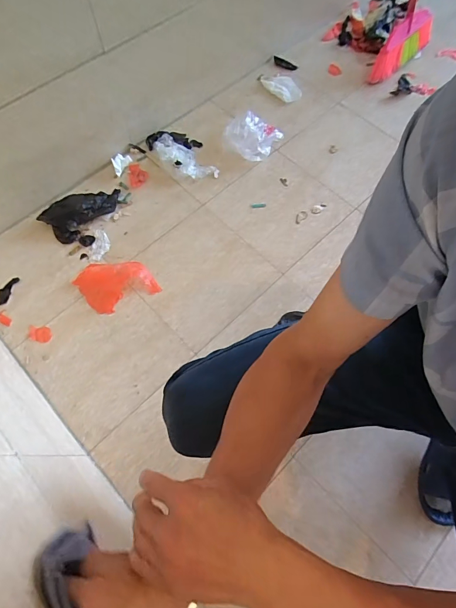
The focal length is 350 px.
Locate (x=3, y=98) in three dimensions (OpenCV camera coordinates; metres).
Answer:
(-0.442, -0.405, 0.694)

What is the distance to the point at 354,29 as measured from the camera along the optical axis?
1219 mm

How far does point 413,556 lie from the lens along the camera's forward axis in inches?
26.05

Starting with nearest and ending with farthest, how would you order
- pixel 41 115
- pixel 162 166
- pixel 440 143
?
1. pixel 440 143
2. pixel 41 115
3. pixel 162 166

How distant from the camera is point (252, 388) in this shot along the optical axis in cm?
37.9

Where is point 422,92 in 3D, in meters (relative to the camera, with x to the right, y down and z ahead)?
(0.635, -0.690, 1.137)

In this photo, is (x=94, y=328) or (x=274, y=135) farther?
(x=274, y=135)

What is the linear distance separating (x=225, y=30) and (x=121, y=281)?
0.74 meters

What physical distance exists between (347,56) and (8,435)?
1.42 m

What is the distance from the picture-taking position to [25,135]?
0.78 meters

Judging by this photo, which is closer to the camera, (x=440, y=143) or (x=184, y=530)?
(x=440, y=143)

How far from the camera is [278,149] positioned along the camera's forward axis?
1.03 m

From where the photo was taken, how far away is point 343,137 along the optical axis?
105.3 centimetres

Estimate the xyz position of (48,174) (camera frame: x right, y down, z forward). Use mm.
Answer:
(-461, -333, 910)

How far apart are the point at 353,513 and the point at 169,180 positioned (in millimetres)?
905

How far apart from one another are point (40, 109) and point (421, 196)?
837 mm

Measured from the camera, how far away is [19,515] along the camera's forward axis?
38.5 cm

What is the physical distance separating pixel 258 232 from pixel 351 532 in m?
0.69

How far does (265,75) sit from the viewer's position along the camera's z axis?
1141 mm

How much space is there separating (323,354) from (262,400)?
0.260 feet

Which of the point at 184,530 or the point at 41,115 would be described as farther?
the point at 41,115

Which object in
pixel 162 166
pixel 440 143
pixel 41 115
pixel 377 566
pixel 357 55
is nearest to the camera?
pixel 440 143

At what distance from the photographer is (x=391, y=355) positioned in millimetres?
424
